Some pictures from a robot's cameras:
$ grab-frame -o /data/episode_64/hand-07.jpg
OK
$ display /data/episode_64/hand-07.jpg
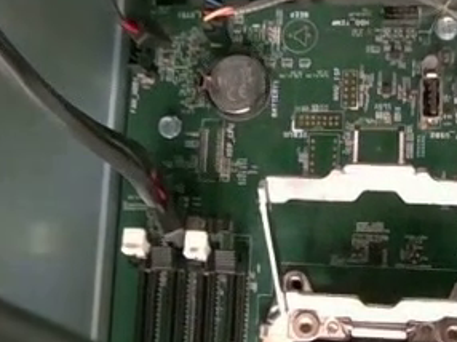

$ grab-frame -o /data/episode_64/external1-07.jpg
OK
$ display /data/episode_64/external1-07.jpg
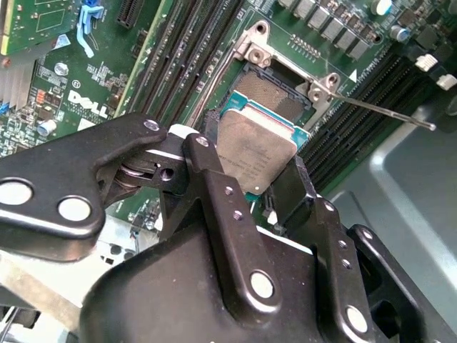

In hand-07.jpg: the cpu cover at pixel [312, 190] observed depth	160 millimetres
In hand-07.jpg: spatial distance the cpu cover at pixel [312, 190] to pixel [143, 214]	81 millimetres
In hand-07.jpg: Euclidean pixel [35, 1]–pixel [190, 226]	81 millimetres
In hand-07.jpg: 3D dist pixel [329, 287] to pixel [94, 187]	84 millimetres
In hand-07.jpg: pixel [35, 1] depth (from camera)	179 millimetres
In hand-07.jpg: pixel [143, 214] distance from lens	223 millimetres
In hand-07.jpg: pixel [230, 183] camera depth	218 millimetres
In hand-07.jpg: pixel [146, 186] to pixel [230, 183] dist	40 millimetres
